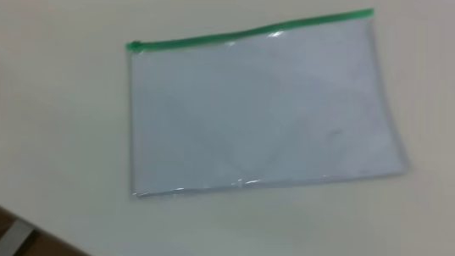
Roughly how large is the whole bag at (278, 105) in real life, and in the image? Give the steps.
True size ≈ 29.6 cm
Edge pixels: (129, 127), (383, 91)
Size in pixels = √((383 - 129)² + (127 - 91)²) = 257 px
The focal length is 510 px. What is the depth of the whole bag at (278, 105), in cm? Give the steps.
Depth = focal length · true size / size in pixels = 510 · 29.6 / 257 = 58.7 cm
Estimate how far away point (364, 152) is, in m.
0.566
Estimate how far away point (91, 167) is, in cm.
58.4
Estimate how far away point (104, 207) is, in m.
0.559
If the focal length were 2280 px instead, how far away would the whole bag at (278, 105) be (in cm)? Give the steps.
Depth = focal length · true size / size in pixels = 2280 · 29.6 / 257 = 262.6 cm
